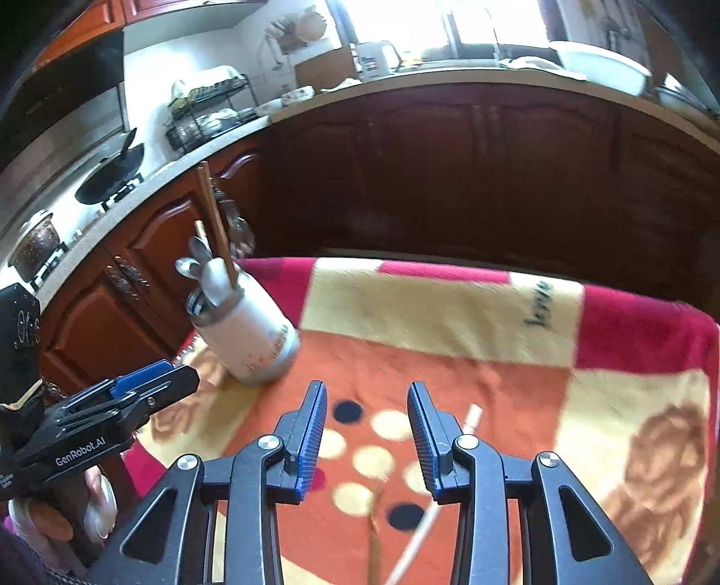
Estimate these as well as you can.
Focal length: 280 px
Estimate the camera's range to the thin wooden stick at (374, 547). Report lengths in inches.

7.2 in

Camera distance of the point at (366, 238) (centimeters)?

119.7 cm

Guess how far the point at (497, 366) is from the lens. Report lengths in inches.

10.2 in

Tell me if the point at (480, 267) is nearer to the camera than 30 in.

nope

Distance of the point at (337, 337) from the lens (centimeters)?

34.5 cm

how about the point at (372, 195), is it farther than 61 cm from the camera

yep

